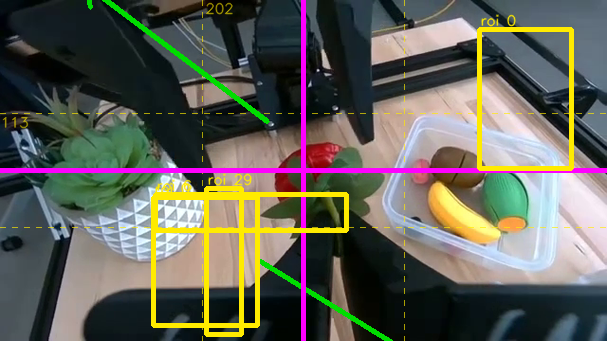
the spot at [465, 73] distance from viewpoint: 21.0 inches.
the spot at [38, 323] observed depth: 13.9 inches.
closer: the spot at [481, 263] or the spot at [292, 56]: The spot at [481, 263].
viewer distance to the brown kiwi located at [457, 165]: 15.0 inches.
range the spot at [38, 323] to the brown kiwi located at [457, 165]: 21.0 inches.
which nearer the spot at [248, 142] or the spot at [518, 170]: The spot at [518, 170].
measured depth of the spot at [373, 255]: 2.8 inches.
